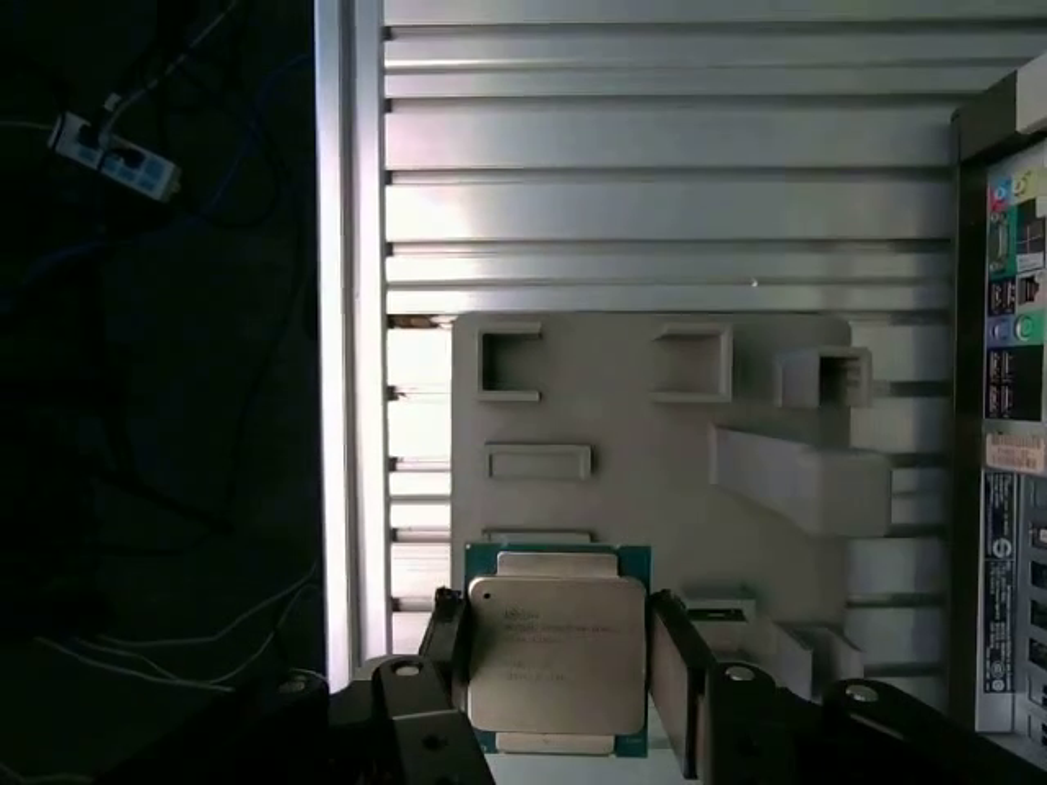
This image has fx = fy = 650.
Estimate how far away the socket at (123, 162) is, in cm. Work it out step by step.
True span ≈ 25.2 cm
Opposite edges: (54, 128), (176, 188)
Span in the image = √((176 - 54)² + (188 - 128)²) = 136 px
Depth = focal length × true span / span in the image = 650 × 25.2 / 136 = 120.4 cm
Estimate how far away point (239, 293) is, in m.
1.19
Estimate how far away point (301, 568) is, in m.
1.21
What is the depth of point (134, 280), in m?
1.18
